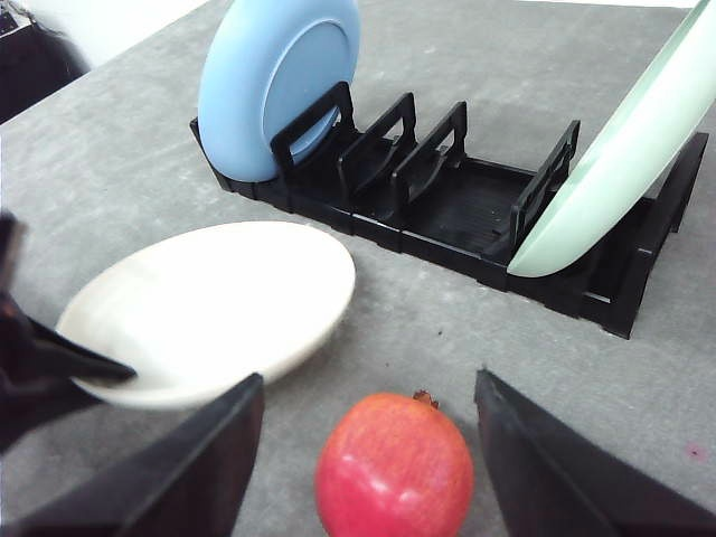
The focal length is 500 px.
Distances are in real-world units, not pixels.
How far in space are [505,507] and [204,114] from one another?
354mm

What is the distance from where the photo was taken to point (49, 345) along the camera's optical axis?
271 millimetres

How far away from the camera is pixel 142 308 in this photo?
36.2cm

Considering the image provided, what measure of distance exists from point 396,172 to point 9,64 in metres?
1.392

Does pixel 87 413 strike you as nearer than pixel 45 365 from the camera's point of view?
No

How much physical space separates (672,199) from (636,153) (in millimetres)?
93

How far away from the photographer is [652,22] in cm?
57.6

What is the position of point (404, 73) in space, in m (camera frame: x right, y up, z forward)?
(0.044, 0.235, 0.614)

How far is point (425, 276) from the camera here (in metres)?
0.391

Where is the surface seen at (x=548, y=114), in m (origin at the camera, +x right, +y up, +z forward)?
(0.178, 0.150, 0.499)

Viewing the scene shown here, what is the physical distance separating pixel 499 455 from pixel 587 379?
0.761 ft

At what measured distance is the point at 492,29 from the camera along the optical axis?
64.1 cm

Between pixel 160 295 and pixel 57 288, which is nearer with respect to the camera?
pixel 160 295

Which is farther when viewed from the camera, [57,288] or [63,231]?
[63,231]

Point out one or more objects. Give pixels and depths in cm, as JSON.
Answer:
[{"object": "pale green plate", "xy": [627, 169], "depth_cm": 22.4}, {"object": "black dish rack", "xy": [448, 196], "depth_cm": 43.9}, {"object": "pomegranate", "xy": [395, 468], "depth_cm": 22.5}, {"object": "blue plate", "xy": [280, 83], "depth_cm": 39.4}]

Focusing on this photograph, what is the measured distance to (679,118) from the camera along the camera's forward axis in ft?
0.706

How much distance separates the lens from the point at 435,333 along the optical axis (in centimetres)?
35.3

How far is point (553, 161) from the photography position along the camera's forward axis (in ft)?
1.148
